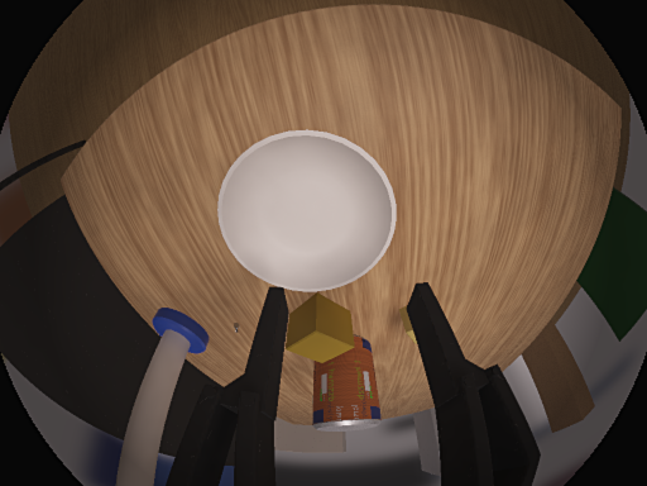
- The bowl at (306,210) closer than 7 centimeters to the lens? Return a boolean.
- false
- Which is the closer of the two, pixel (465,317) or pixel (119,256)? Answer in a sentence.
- In this photo, of pixel (465,317) and pixel (119,256), the one closer to the camera is pixel (119,256).
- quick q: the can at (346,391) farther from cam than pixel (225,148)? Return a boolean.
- true
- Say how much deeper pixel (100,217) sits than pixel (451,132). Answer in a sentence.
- The front-to-back separation from pixel (451,132) back to pixel (100,217) is 3.0 centimeters.
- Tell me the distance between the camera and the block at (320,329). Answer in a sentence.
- In camera coordinates, the block at (320,329) has a depth of 16.3 centimeters.
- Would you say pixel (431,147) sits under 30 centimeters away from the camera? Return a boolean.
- true
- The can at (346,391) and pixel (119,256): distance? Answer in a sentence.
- Going straight from the can at (346,391) to pixel (119,256) covers 30.5 centimeters.
